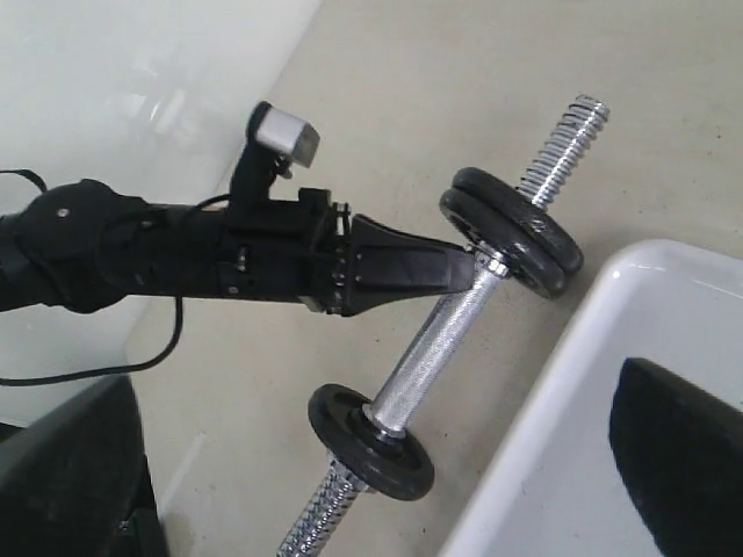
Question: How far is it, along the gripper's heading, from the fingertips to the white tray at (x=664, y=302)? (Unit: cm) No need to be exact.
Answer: 18 centimeters

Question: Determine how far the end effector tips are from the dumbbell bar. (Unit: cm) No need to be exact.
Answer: 19 centimeters

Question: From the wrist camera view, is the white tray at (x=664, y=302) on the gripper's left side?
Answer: no

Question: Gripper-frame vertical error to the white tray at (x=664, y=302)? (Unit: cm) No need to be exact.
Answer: down: 6 centimeters

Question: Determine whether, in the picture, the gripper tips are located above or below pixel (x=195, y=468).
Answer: above

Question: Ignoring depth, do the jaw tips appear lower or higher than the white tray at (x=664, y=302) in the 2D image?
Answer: lower

